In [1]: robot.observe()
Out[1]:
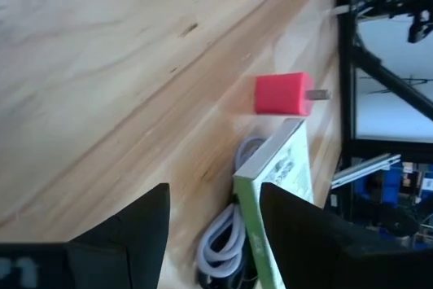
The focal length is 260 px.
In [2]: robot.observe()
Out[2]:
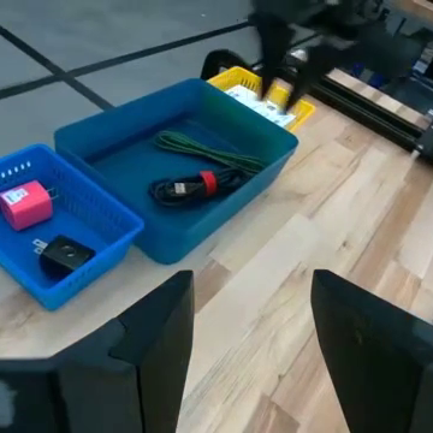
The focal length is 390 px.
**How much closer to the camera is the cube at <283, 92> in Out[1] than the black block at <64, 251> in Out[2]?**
143 mm

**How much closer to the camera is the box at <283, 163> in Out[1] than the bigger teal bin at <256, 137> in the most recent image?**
369 mm

